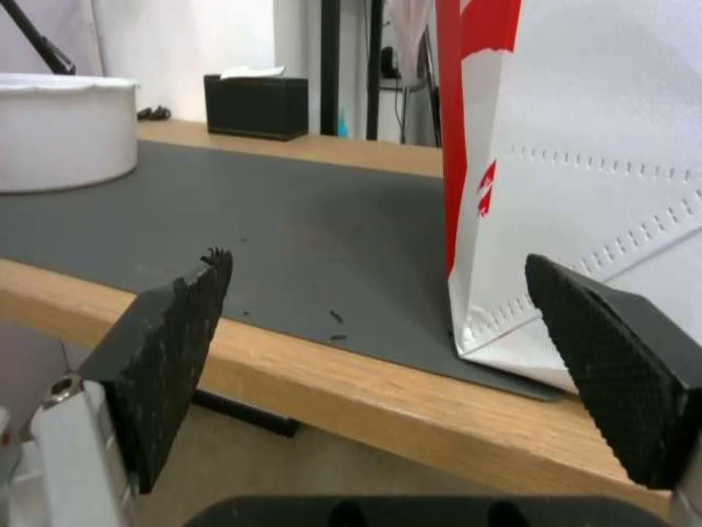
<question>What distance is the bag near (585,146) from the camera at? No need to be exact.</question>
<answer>The bag near (585,146) appears at a camera distance of 18 cm.</answer>
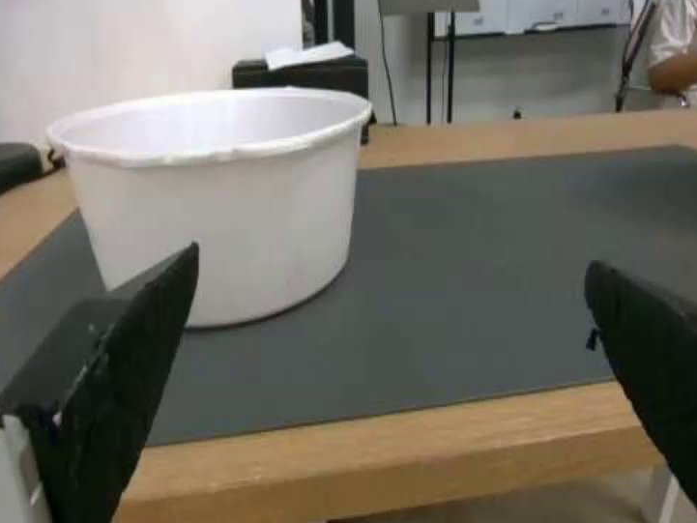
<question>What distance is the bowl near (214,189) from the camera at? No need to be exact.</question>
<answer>The bowl near (214,189) appears at a camera distance of 27 cm.</answer>
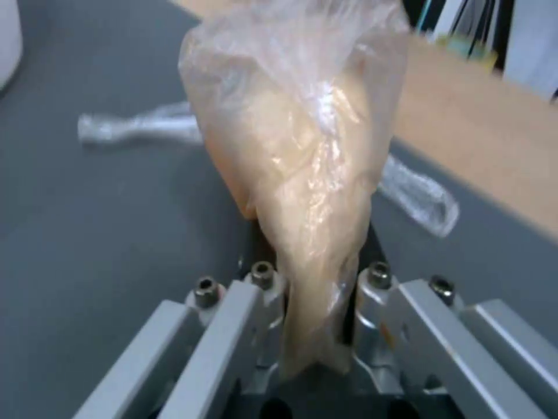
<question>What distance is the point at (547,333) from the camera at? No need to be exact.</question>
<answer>The point at (547,333) appears at a camera distance of 15 cm.</answer>
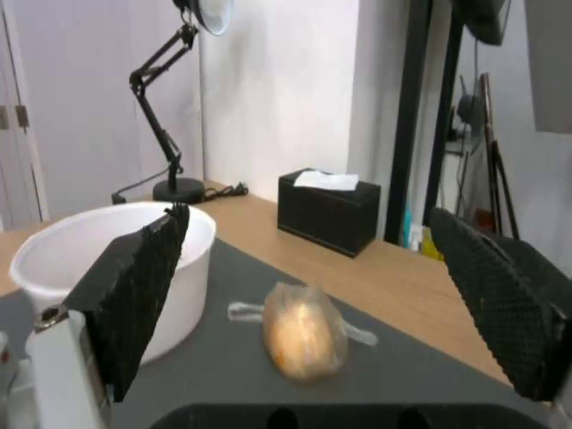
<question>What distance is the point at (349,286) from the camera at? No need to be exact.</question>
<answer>The point at (349,286) appears at a camera distance of 51 cm.</answer>
